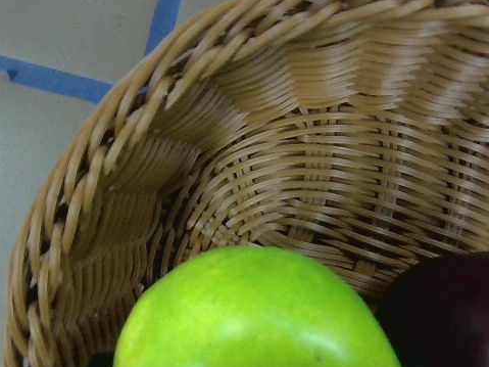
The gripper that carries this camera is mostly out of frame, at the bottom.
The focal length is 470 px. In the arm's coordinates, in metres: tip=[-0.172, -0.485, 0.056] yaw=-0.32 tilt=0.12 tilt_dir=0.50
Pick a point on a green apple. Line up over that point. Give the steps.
Green apple: pixel (258, 347)
Going straight down, the gripper lands at: (248, 364)
Gap right in the image ~ -0.004 m
Gap up in the image ~ 0.022 m
Image right, in the arm's axes = (cos(yaw), sin(yaw)) = (cos(-0.32), sin(-0.32)) = (0.949, -0.315)
Image up, in the arm's axes = (-sin(yaw), cos(yaw)) = (0.315, 0.949)
Move = gap right * image right + gap up * image up = -0.004 * (0.949, -0.315) + 0.022 * (0.315, 0.949) = (0.003, 0.022) m
Goal = tip + move = (-0.172, -0.485) + (0.003, 0.022) = (-0.169, -0.463) m
Length of the move = sqrt(0.003**2 + 0.022**2) = 0.022 m
Lined up before the move (within 0.02 m)? 0.022 >= 0.02, so no
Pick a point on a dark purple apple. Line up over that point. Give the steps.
Dark purple apple: pixel (467, 326)
Going straight down, the gripper lands at: (248, 364)
Gap right in the image ~ 0.069 m
Gap up in the image ~ 0.013 m
Image right, in the arm's axes = (cos(yaw), sin(yaw)) = (cos(-0.32), sin(-0.32)) = (0.949, -0.315)
Image up, in the arm's axes = (-sin(yaw), cos(yaw)) = (0.315, 0.949)
Move = gap right * image right + gap up * image up = 0.069 * (0.949, -0.315) + 0.013 * (0.315, 0.949) = (0.070, -0.009) m
Goal = tip + move = (-0.172, -0.485) + (0.070, -0.009) = (-0.102, -0.494) m
Length of the move = sqrt(0.070**2 + (-0.009)**2) = 0.071 m
Lined up before the move (within 0.02 m)? 0.071 >= 0.02, so no
